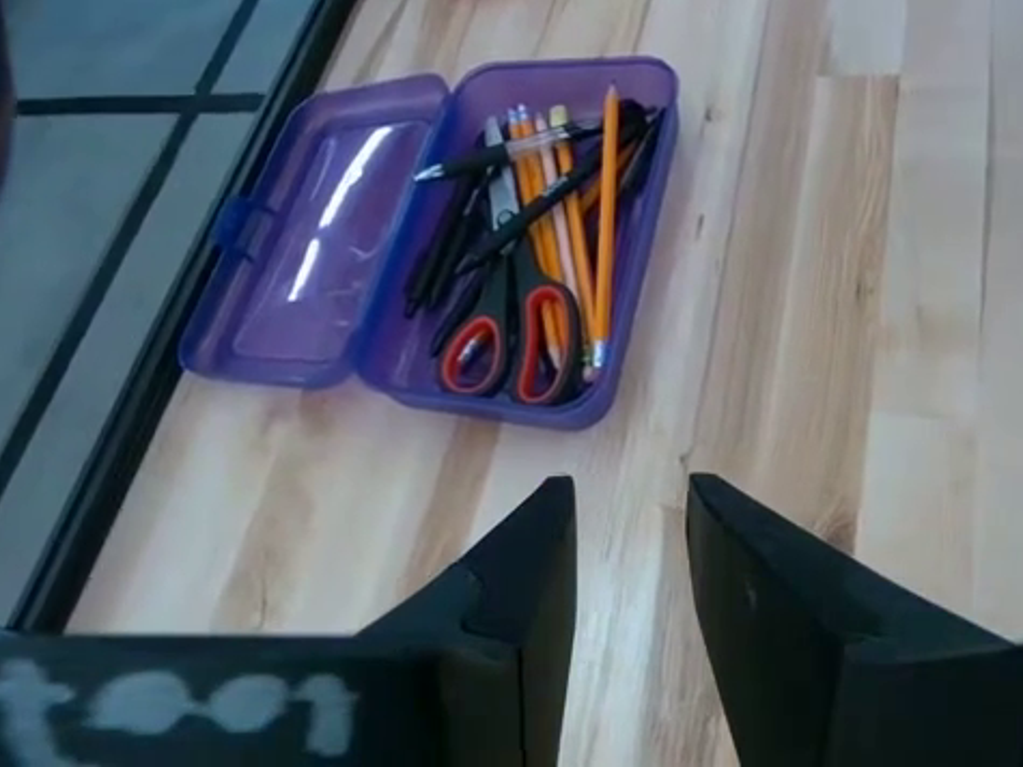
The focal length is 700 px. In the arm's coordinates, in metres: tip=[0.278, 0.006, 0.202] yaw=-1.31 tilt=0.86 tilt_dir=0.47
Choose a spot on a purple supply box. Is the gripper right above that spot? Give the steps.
Purple supply box: at (298, 324)
Where the gripper would land: (717, 660)
Offset right in the image ~ -0.233 m
Offset up in the image ~ 0.197 m
Image right, in the arm's axes = (cos(yaw), sin(yaw)) = (cos(-1.31), sin(-1.31)) = (0.258, -0.966)
Image up, in the arm's axes = (-sin(yaw), cos(yaw)) = (0.966, 0.258)
Move = offset right * image right + offset up * image up = -0.233 * (0.258, -0.966) + 0.197 * (0.966, 0.258) = (0.130, 0.276) m
New position = tip + move = (0.278, 0.006) + (0.130, 0.276) = (0.408, 0.282) m
Distance to move = sqrt(0.130**2 + 0.276**2) = 0.305 m
Lined up (within 0.02 m)? 0.305 >= 0.02, so no
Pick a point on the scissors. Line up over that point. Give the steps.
Scissors: at (498, 335)
Where the gripper would land: (717, 660)
Offset right in the image ~ -0.093 m
Offset up in the image ~ 0.152 m
Image right, in the arm's axes = (cos(yaw), sin(yaw)) = (cos(-1.31), sin(-1.31)) = (0.258, -0.966)
Image up, in the arm's axes = (-sin(yaw), cos(yaw)) = (0.966, 0.258)
Move = offset right * image right + offset up * image up = -0.093 * (0.258, -0.966) + 0.152 * (0.966, 0.258) = (0.123, 0.129) m
New position = tip + move = (0.278, 0.006) + (0.123, 0.129) = (0.401, 0.135) m
Distance to move = sqrt(0.123**2 + 0.129**2) = 0.178 m
Lined up already (within 0.02 m)? 0.178 >= 0.02, so no
